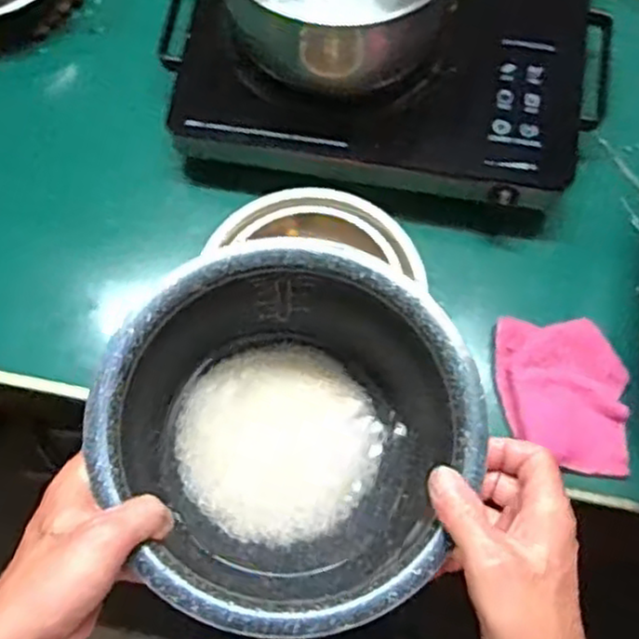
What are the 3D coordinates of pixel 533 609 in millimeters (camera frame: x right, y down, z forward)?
(106, 145, 351)

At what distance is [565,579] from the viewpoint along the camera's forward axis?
0.358m

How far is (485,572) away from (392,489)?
160 mm

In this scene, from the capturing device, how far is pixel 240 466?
0.521 m

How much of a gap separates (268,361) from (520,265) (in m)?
0.351

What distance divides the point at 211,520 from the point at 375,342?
175 millimetres

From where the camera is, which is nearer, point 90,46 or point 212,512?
point 212,512

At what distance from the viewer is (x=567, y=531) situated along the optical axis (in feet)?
1.227

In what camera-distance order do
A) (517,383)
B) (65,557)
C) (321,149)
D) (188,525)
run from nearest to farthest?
1. (65,557)
2. (188,525)
3. (517,383)
4. (321,149)

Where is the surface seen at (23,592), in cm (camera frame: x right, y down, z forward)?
(-15.0, 13.9, 35.2)

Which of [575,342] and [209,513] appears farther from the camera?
[575,342]

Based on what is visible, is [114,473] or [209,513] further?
[209,513]

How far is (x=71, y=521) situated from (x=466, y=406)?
0.764 ft

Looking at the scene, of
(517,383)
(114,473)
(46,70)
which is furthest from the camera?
(46,70)

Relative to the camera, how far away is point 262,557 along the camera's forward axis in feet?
1.639

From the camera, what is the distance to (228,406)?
528 mm

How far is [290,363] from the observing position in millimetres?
540

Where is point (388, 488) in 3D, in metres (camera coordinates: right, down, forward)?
(0.049, 0.124, 0.514)

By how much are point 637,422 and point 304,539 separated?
0.361 metres

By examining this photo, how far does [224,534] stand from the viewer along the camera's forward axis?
19.75 inches

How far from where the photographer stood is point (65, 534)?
36.8cm

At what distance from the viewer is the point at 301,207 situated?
70.8 centimetres

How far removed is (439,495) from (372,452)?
139mm
